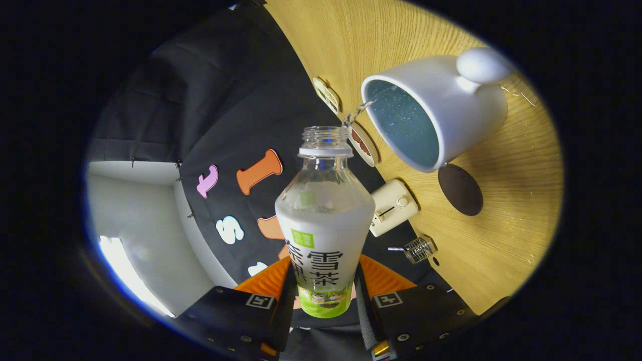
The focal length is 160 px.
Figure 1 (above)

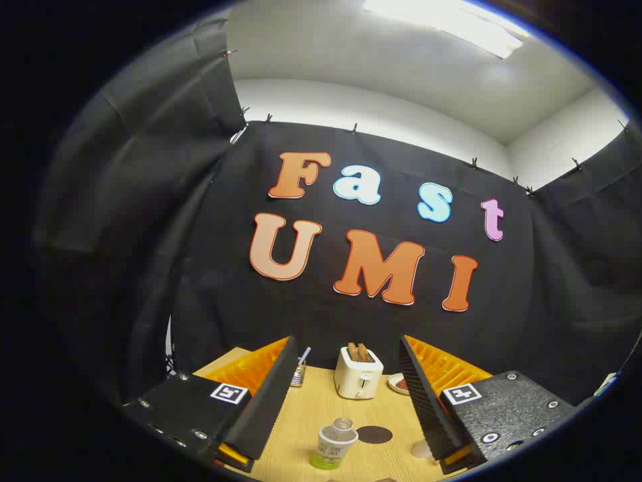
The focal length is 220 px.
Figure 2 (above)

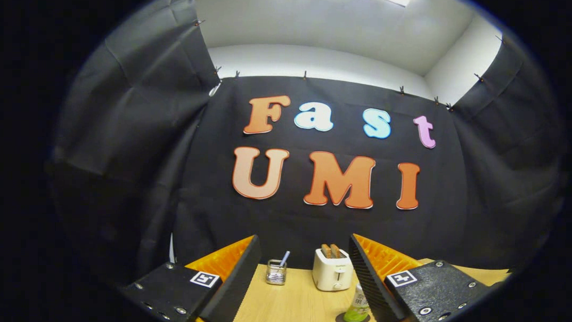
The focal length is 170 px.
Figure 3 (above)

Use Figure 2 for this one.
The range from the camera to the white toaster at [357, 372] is 47.8 cm.
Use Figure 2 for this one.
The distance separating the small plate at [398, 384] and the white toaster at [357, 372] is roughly 24.5 cm.
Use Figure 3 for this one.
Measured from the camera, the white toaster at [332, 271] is 41.0 cm away.
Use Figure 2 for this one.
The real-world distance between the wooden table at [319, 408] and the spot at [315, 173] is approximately 102.5 cm.
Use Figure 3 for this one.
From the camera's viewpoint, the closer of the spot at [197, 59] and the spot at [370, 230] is the spot at [370, 230].
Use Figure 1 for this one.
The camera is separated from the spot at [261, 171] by 75.1 cm.
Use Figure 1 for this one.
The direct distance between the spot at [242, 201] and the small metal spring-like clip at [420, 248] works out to 83.9 cm.
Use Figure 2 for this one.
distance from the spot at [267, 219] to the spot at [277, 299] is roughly 37.4 cm
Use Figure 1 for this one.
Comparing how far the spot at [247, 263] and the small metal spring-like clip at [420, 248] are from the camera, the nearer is the small metal spring-like clip at [420, 248].
